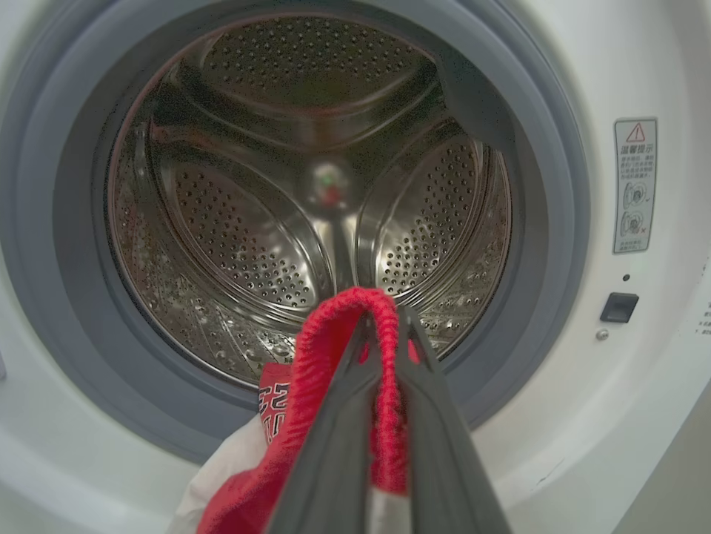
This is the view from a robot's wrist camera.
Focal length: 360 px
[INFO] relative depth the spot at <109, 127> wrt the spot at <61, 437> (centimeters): -5.7
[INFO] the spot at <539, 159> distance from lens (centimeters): 20.2
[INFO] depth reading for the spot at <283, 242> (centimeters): 57.8
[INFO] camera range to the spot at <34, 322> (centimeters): 21.2
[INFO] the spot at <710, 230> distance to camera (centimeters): 20.3
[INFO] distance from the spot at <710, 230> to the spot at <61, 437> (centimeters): 46.0
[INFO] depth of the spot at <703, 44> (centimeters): 16.6
